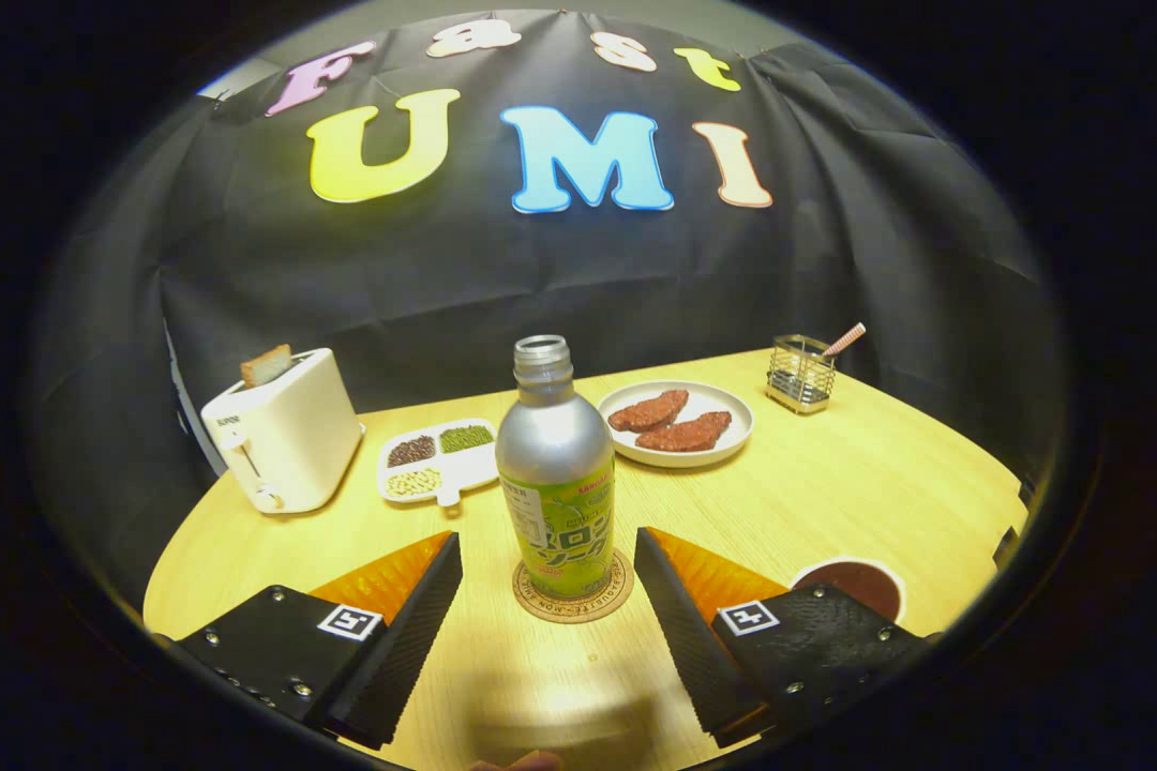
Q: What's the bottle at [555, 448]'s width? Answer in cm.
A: roughly 5.3 centimeters
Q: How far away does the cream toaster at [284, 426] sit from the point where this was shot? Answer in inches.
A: roughly 10.4 inches
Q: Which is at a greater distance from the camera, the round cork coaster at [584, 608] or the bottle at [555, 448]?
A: the round cork coaster
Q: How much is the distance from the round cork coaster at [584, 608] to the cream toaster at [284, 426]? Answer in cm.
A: roughly 31.3 centimeters
